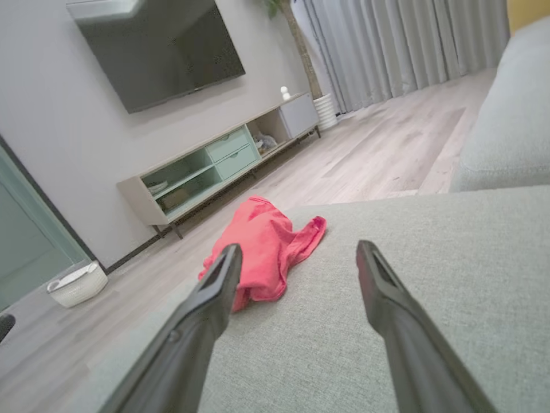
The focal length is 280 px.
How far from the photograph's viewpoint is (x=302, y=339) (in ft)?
0.801

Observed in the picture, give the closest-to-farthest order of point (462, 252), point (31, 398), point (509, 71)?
point (462, 252)
point (509, 71)
point (31, 398)

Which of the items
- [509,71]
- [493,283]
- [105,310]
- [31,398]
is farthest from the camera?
[105,310]

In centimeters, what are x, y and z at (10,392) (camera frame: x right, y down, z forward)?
(-117.3, 81.5, 120.5)

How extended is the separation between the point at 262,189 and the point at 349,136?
1.016m

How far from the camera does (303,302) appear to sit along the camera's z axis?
287 mm

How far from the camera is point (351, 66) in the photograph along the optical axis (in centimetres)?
363.3

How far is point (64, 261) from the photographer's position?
2295mm

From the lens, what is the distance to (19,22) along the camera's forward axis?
5.908 feet

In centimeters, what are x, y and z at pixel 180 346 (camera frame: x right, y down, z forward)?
(-2.2, 3.3, 6.6)

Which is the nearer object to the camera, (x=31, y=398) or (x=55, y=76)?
(x=31, y=398)

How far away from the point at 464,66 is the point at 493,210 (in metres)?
3.477

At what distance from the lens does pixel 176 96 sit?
7.762ft

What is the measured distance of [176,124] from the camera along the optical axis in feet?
8.004

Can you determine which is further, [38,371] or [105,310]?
[105,310]

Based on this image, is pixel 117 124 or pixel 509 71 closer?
pixel 509 71

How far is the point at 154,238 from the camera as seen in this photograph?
2.263m

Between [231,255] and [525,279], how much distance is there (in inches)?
8.83

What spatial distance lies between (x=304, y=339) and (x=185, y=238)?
1.917 meters

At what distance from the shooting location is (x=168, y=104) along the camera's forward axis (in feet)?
7.884

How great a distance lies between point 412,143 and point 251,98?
1.799 metres

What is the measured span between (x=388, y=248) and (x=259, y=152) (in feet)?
8.209

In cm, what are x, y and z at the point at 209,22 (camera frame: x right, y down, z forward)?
(-56.2, -158.3, 259.7)
